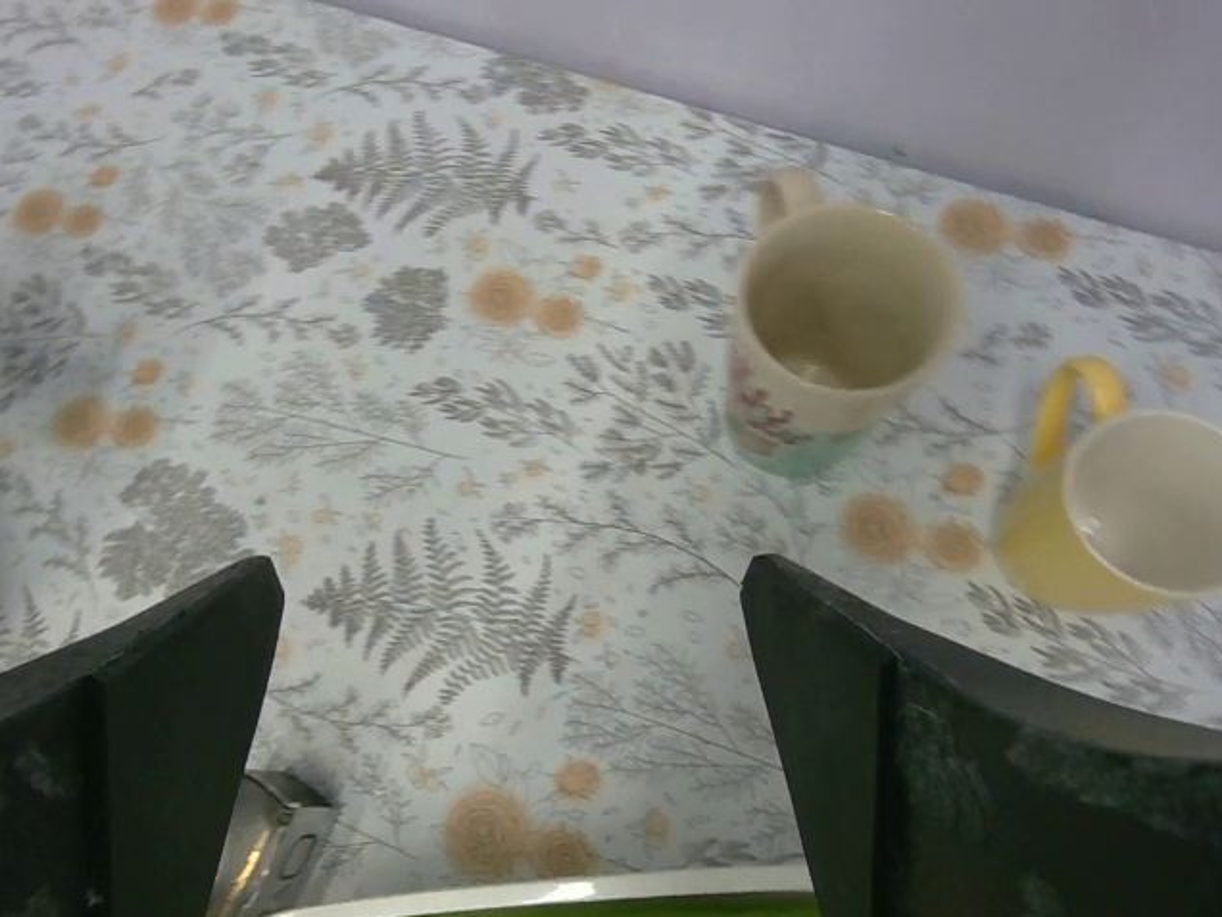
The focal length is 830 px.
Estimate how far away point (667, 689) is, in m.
0.440
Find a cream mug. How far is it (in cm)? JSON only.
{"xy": [1138, 523], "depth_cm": 40.8}
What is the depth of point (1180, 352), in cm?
46.0
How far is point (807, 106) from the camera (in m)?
0.525
